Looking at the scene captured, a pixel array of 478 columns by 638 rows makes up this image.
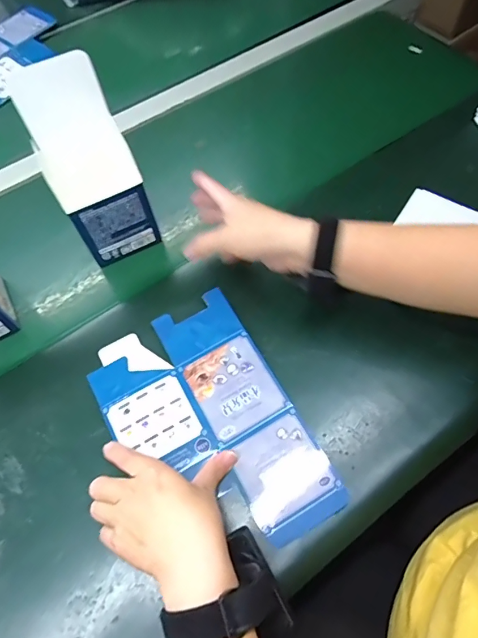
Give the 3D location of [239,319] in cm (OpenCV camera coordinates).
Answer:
(0.1, 0.0, 44.7)

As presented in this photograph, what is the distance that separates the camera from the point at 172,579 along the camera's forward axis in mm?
295

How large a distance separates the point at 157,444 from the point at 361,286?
233 mm

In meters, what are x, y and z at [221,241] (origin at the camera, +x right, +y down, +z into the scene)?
(-0.015, -0.068, 0.378)

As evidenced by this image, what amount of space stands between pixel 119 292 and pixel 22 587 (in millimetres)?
289

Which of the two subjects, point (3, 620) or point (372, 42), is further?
point (372, 42)

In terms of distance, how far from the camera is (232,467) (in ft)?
1.286

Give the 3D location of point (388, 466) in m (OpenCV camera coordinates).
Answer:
(0.133, 0.130, 0.387)

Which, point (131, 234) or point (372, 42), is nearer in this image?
point (131, 234)

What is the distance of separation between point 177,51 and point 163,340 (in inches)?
28.60

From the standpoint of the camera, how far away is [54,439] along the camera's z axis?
1.338 ft

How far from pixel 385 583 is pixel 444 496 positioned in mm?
115

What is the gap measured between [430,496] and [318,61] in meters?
0.693

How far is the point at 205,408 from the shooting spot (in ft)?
1.365

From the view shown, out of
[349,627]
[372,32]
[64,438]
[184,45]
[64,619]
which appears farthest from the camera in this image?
[184,45]

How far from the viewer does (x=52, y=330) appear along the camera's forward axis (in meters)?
0.473

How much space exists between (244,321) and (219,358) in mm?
50

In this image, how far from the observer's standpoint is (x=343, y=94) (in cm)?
77.8

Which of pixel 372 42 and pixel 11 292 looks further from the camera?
pixel 372 42

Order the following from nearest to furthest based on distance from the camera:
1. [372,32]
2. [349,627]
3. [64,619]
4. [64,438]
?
[64,619], [64,438], [349,627], [372,32]

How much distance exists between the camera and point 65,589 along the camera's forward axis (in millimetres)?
358

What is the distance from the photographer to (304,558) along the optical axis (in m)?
0.360

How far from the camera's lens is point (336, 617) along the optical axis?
0.458 m
